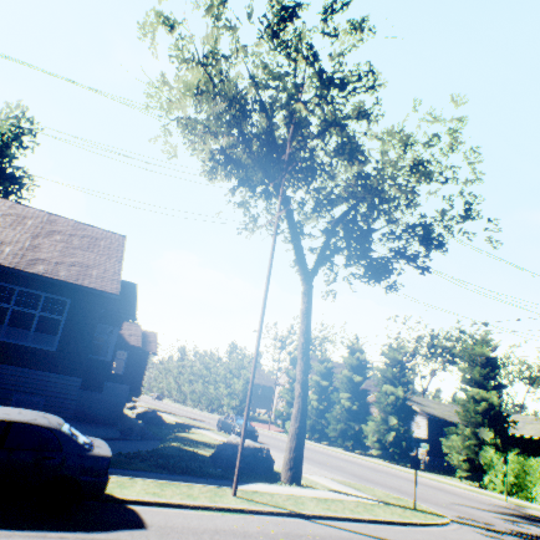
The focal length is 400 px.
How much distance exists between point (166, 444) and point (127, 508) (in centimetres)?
1370

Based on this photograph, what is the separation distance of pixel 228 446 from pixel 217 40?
56.3 feet

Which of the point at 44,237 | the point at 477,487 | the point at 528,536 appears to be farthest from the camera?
the point at 477,487

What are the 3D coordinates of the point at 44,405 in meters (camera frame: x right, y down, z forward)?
(-8.30, 4.97, 13.75)

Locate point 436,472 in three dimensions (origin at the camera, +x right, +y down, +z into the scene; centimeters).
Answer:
(1400, 1734, 3463)

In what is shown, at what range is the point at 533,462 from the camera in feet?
80.0

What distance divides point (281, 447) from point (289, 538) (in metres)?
23.3

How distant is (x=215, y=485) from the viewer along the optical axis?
1195cm

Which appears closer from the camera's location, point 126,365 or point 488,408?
point 488,408

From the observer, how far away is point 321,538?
360 inches

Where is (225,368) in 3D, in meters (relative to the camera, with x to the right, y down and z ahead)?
(-8.41, 18.38, 72.25)

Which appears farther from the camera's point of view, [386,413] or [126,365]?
[386,413]

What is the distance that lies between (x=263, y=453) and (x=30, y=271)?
1195cm

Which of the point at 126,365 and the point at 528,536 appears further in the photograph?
the point at 126,365

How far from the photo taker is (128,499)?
8.77 meters

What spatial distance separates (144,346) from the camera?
35.4m

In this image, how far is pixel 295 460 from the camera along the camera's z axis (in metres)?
15.5

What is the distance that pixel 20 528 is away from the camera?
621 centimetres

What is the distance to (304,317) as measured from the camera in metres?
17.7

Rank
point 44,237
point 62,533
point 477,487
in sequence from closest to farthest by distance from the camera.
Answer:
point 62,533 < point 44,237 < point 477,487

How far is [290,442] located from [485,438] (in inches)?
729

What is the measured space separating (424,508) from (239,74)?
2176 cm

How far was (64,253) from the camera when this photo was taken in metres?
16.8
